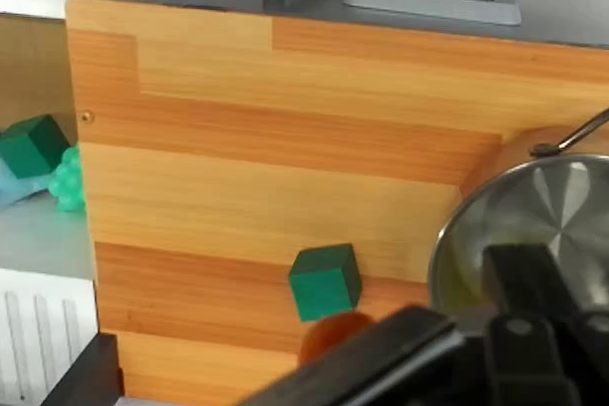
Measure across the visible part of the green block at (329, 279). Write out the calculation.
True size ≈ 3.5 cm
Edge pixels: (291, 289), (357, 272)
Size in the image = √((357 − 291)² + (289 − 272)²) = 68 px
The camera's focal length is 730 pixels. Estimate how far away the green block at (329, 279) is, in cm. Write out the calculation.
Distance from the camera = focal length × true size ÷ size in the image = 730 × 3.5 ÷ 68 = 37.6 cm
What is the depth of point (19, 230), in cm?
45.8
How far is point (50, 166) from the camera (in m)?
0.47
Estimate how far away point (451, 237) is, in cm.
33.1
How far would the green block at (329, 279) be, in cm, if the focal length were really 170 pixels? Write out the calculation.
Distance from the camera = focal length × true size ÷ size in the image = 170 × 3.5 ÷ 68 = 8.8 cm
